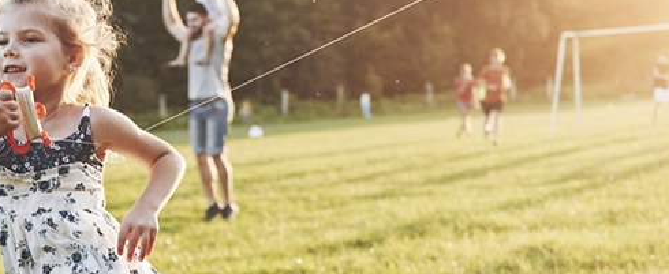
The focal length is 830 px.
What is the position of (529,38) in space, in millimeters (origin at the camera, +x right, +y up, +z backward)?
(6055, 3065, -26801)

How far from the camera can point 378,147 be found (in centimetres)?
1829

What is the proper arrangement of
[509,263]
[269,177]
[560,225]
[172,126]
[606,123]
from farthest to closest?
[172,126] > [606,123] > [269,177] > [560,225] > [509,263]

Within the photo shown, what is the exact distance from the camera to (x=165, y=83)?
4334cm

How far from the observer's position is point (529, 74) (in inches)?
1894

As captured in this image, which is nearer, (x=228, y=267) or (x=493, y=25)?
(x=228, y=267)

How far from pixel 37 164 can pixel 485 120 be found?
1708 centimetres

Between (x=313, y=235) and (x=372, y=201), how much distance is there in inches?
90.7

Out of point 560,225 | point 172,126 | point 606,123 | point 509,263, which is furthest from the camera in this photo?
point 172,126

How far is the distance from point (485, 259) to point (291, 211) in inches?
132

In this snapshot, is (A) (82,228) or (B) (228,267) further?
(B) (228,267)

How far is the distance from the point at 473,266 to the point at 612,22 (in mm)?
17417

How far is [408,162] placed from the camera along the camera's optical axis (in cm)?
1408

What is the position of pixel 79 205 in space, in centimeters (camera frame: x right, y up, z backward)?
(-70, -19, -223)

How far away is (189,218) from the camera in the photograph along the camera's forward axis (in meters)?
8.44

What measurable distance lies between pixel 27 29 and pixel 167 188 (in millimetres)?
607

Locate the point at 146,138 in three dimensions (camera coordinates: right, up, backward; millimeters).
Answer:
(-543, -4, -2355)

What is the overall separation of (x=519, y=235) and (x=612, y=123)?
18419 mm

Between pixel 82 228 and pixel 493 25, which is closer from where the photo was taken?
pixel 82 228

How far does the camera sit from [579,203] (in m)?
8.30

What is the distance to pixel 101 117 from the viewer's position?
231 cm

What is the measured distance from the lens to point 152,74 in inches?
1697

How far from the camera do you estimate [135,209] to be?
222 cm
